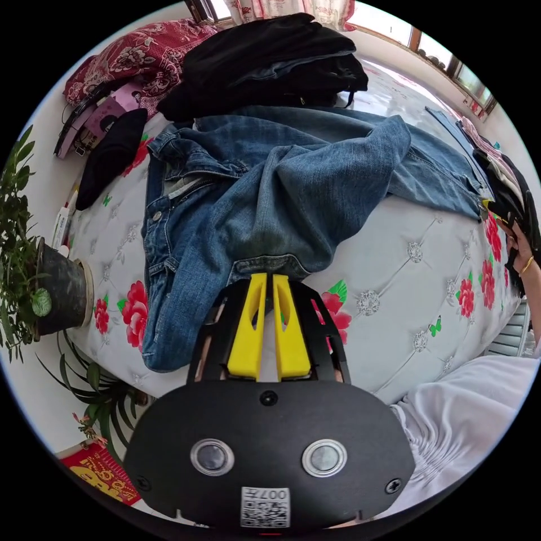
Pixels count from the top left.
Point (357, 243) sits 21 centimetres from the camera.
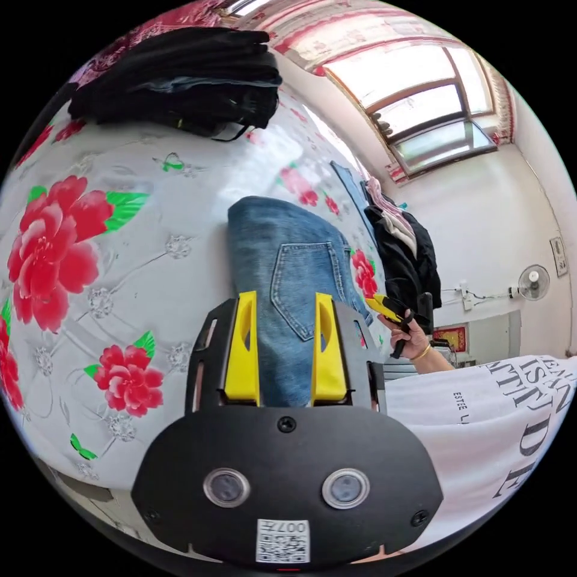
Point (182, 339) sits 18 centimetres from the camera.
